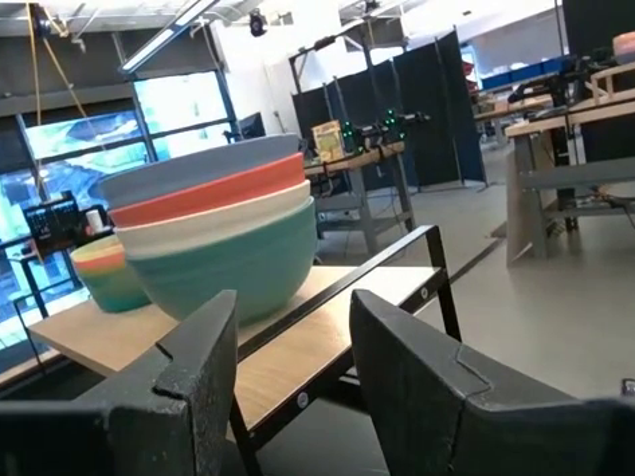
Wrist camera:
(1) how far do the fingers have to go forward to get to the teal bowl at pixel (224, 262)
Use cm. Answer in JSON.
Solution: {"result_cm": 15.7}
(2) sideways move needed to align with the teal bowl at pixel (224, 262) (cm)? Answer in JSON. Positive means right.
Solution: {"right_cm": -3.5}
